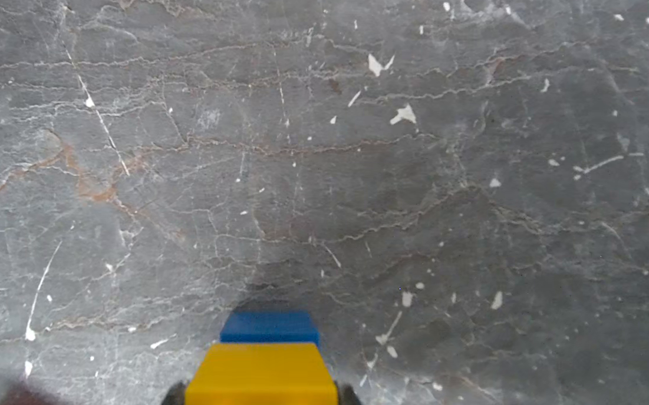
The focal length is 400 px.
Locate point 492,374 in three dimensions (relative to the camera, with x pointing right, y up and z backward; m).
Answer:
(0.065, -0.063, -0.173)

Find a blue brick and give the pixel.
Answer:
(270, 327)

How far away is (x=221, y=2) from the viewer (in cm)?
16.9

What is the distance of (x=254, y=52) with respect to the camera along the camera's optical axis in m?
0.169

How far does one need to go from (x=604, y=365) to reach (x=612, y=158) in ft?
0.259

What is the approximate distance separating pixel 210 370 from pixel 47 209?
4.64 inches

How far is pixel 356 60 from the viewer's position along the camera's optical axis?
0.575 ft

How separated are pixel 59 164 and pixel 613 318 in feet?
0.776

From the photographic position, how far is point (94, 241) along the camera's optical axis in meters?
0.154

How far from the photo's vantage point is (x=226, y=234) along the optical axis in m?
0.162

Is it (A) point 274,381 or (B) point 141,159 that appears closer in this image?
(A) point 274,381

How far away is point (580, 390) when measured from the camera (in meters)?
0.177

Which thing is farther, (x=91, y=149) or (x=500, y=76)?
(x=500, y=76)

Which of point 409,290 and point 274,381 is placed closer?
point 274,381

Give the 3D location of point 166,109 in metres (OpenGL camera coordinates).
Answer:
(-0.069, 0.038, -0.162)

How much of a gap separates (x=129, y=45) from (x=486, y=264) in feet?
0.578

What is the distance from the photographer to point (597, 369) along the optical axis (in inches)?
7.04

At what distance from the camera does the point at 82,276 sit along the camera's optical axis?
6.01 inches
